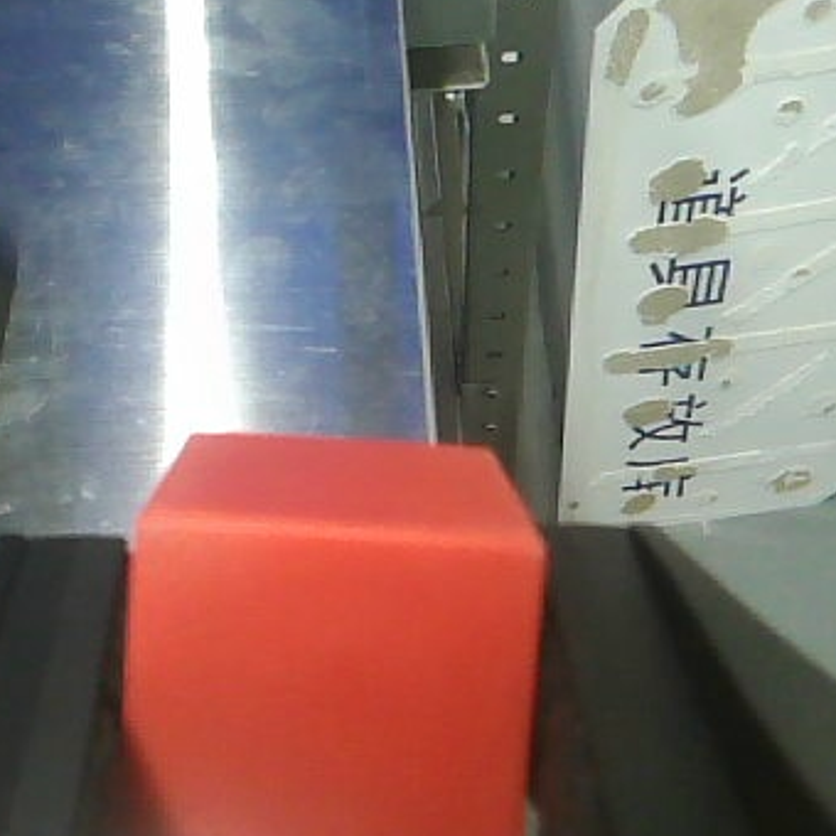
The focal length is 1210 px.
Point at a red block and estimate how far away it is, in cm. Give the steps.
Pixel: (338, 593)
Edges: (125, 667), (533, 688)
Size in pixels = √((533 − 125)² + (688 − 667)²) = 409 px
Physical size ≈ 3.1 cm
Distance from the camera = focal length × physical size / size in pixels = 1210 × 3.1 / 409 = 9.2 cm
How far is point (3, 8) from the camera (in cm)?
49.1
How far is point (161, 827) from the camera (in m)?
0.095
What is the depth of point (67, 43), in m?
0.473
